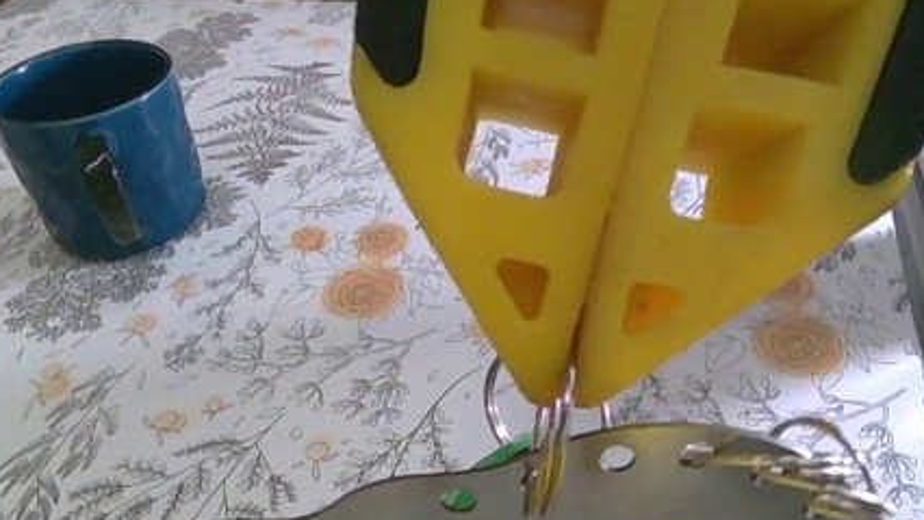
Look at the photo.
Range to the dark blue mug in meters? Reply in plain English.
The range from the camera to the dark blue mug is 0.444 metres.
Could a parallel gripper set to 0.038 metres close around the dark blue mug?
No.
